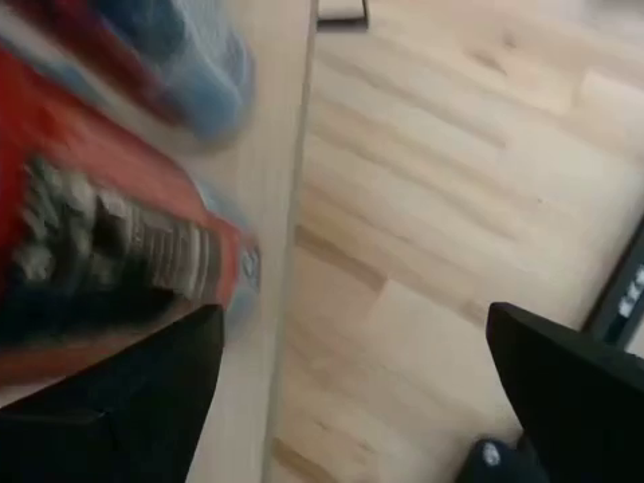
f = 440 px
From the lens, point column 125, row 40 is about 4.3 in away.
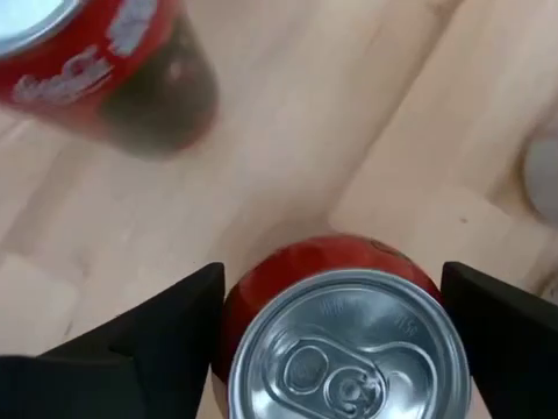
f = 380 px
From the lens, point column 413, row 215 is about 8.0 in away.
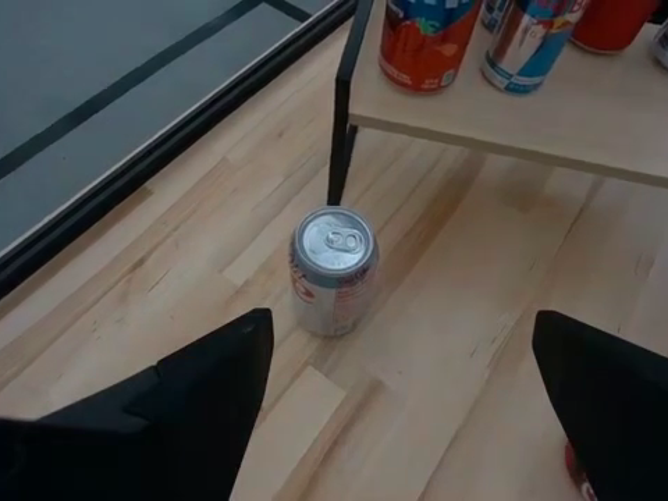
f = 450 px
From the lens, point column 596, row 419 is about 3.1 in away.
